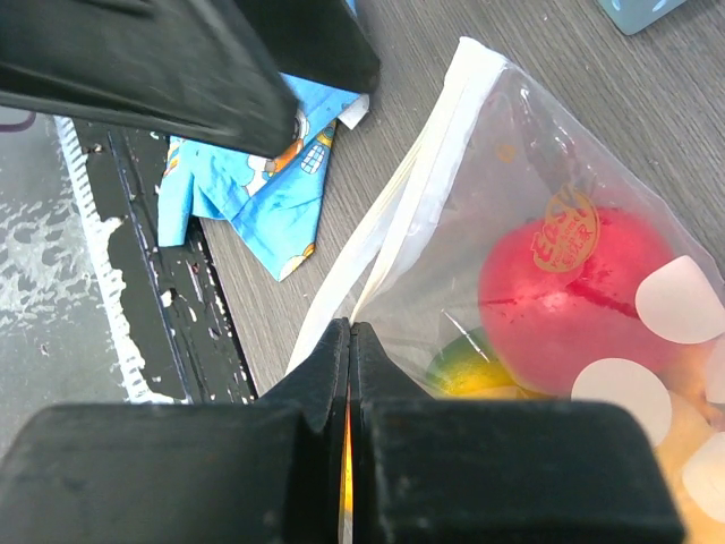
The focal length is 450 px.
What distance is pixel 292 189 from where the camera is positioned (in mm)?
340

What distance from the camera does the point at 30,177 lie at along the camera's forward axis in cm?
48.4

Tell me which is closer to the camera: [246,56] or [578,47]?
[246,56]

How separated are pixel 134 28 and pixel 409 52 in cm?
27.5

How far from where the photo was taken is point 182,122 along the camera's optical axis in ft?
0.314

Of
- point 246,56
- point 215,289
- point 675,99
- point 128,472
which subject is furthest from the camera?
point 215,289

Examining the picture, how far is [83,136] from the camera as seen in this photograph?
1.488 ft

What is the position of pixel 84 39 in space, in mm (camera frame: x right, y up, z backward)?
(-56, 49, -91)

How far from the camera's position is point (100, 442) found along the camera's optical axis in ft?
0.109

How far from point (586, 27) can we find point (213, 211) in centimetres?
29.0

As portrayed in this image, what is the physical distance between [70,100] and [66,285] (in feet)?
1.402

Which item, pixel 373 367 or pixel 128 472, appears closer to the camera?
pixel 128 472

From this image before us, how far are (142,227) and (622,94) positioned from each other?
395 mm

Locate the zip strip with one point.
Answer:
[417, 173]

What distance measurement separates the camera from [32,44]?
0.093m

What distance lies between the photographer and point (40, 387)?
1.480 feet

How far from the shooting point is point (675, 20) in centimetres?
25.9

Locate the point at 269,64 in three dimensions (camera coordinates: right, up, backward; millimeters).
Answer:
(-18, 43, -90)
